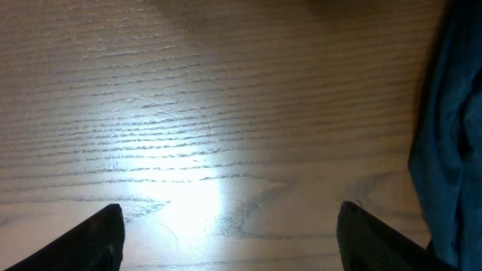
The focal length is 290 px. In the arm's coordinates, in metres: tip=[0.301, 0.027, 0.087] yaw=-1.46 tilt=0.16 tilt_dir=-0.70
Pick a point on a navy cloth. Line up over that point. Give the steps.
Navy cloth: pixel (464, 161)
Where the gripper would land: (211, 124)
Error right in the picture ≈ 0.161 m
Error up in the picture ≈ -0.020 m
Picture right, in the arm's axes = (cos(yaw), sin(yaw)) = (cos(-1.46), sin(-1.46)) = (0.111, -0.994)
Picture up, in the arm's axes = (-sin(yaw), cos(yaw)) = (0.994, 0.111)
Move = error right × picture right + error up × picture up = 0.161 × (0.111, -0.994) + (-0.020) × (0.994, 0.111) = (-0.002, -0.162) m
Goal = tip + move = (0.301, 0.027) + (-0.002, -0.162) = (0.299, -0.135) m
Length of the move = √((-0.002)² + (-0.162)²) = 0.162 m
Lined up to begin with (within 0.02 m)? 0.162 ≥ 0.02, so no
